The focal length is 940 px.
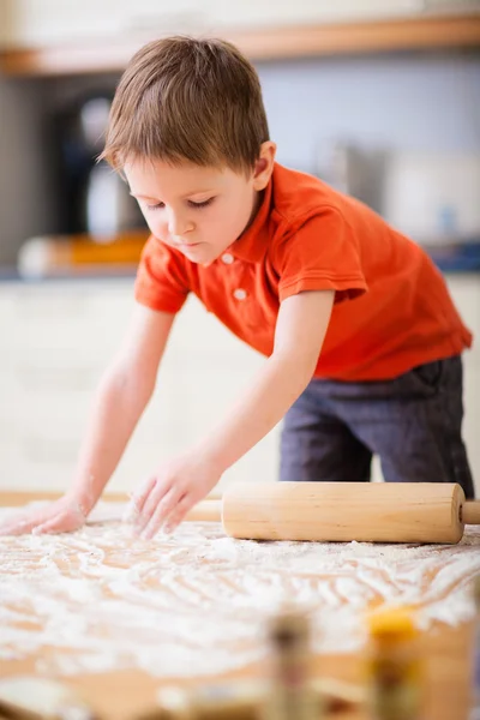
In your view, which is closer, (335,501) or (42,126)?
(335,501)

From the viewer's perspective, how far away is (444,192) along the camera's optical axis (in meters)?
2.68

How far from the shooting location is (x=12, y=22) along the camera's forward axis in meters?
2.74

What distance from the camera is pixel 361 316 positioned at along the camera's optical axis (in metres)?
1.23

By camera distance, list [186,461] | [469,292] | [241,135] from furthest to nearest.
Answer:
1. [469,292]
2. [241,135]
3. [186,461]

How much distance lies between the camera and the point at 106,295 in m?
2.47

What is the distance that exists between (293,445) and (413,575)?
68 centimetres

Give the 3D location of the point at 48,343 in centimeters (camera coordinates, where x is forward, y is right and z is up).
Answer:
(253, -51, 4)

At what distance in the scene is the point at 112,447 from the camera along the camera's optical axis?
3.83 feet

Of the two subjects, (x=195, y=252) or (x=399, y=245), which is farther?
(x=399, y=245)

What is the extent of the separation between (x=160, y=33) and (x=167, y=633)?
7.55 feet

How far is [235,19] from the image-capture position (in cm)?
261

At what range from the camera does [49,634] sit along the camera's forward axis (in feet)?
2.18

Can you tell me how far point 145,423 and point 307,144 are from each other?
102 cm

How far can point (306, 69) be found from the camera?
9.38 feet

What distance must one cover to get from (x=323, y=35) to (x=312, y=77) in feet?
0.95

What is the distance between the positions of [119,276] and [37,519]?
1445 millimetres

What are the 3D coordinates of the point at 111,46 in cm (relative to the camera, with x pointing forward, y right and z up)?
(270, -37, 90)

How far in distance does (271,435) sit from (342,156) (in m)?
0.86

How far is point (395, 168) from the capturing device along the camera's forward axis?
9.04 ft

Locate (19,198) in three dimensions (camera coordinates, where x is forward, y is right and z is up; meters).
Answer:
(2.96, -0.69, 0.51)

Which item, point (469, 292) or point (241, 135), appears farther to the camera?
point (469, 292)

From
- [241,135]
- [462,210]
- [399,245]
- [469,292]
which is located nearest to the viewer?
[241,135]
